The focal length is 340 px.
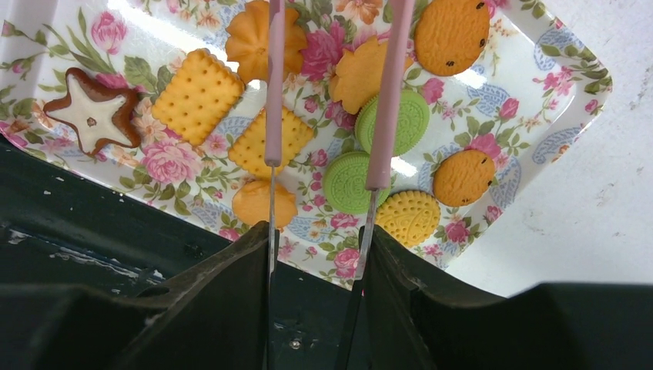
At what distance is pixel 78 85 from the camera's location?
0.571 ft

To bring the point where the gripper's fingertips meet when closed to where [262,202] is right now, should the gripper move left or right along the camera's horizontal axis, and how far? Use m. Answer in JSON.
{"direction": "left", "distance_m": 0.035}

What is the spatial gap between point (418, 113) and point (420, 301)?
14.9 cm

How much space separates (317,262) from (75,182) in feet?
0.565

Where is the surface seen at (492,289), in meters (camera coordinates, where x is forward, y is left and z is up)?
(0.296, -0.150, -0.094)

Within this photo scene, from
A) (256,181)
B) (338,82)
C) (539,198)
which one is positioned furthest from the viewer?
(539,198)

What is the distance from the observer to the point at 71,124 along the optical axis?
0.184 m

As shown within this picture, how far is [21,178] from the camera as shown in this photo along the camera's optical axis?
210mm

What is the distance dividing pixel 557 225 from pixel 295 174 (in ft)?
0.706

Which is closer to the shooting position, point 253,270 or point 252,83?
point 253,270

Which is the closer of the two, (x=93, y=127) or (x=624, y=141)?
(x=93, y=127)

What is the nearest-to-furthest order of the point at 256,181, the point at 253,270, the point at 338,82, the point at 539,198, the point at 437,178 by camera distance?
the point at 253,270 → the point at 338,82 → the point at 256,181 → the point at 437,178 → the point at 539,198

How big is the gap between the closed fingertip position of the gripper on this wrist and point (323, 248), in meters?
0.109

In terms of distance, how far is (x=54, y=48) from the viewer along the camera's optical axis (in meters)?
0.174

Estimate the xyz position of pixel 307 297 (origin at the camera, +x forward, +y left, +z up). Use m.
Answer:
(0.282, 0.014, -0.096)

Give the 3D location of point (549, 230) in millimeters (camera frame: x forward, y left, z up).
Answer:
(268, -182, -38)

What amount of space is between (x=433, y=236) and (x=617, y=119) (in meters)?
0.145

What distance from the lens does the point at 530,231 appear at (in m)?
0.267

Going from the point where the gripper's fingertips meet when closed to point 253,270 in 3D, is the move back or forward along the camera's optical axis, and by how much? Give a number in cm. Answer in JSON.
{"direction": "back", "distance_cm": 5.3}

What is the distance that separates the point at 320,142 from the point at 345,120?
20mm

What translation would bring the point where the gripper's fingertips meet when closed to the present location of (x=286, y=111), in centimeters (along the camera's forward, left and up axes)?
(4.1, 1.9, 6.0)

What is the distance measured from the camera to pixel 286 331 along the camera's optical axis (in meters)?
0.297

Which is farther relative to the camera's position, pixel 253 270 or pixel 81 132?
pixel 81 132

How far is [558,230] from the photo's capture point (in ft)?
0.880

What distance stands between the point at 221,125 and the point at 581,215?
0.280 meters

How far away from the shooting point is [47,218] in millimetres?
225

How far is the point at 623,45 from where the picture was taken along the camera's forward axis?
0.655ft
